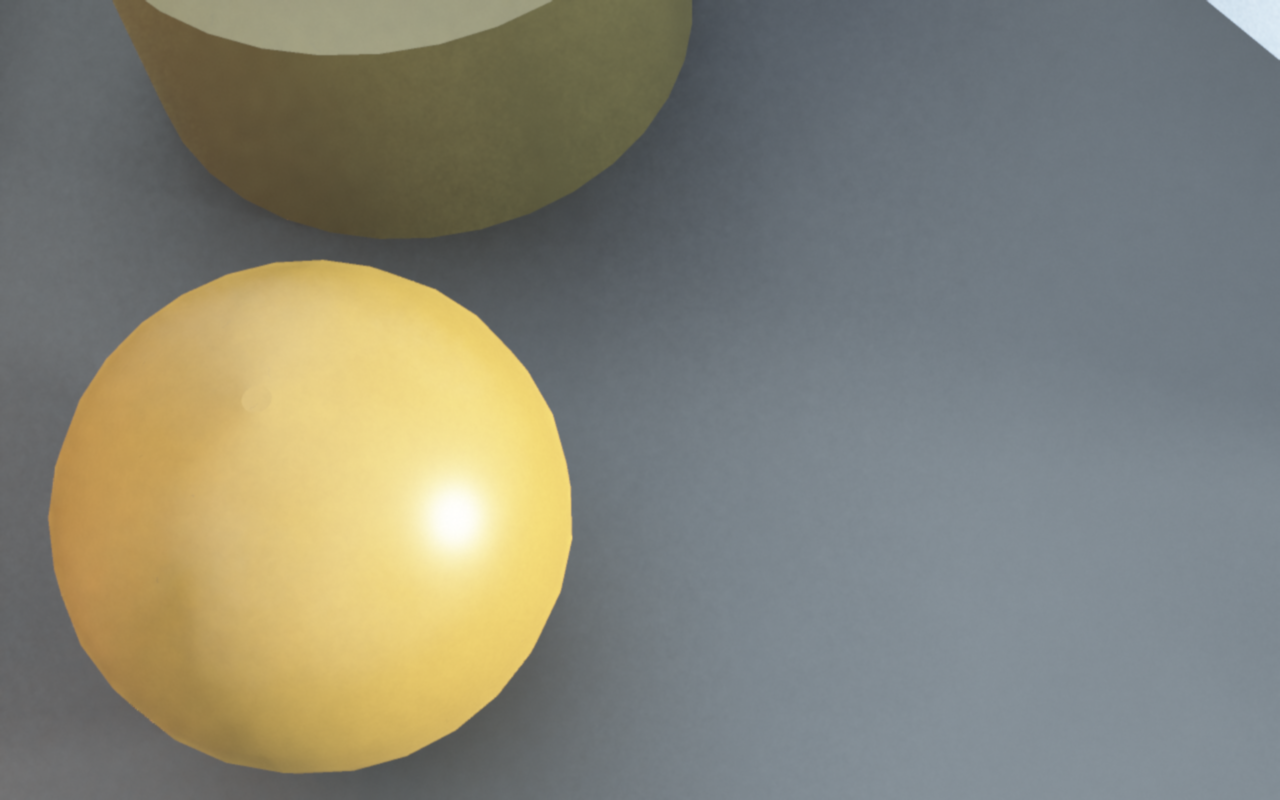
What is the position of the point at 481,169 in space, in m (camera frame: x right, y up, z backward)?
(-0.025, 0.037, -0.257)

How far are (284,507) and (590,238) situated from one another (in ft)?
0.341

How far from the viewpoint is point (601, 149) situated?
271mm

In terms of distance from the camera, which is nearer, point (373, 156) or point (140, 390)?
point (140, 390)

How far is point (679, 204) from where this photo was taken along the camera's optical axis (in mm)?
272

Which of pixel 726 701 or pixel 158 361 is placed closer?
pixel 158 361

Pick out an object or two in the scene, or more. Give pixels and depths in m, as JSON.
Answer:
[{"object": "ball", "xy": [310, 517], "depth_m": 0.179}]

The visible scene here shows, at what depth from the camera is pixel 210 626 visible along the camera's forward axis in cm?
18.1

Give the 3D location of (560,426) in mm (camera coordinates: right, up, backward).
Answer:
(-13, -4, -254)

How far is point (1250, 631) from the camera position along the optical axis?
23.5 cm

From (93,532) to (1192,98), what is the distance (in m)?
0.196

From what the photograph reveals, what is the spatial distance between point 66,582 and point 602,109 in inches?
4.56

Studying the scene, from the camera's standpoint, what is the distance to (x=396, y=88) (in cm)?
23.5

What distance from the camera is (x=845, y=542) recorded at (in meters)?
0.243

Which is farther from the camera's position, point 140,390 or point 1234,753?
point 1234,753

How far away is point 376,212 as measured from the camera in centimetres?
26.4

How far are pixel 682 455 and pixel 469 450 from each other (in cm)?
6.8

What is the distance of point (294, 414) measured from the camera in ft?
0.595
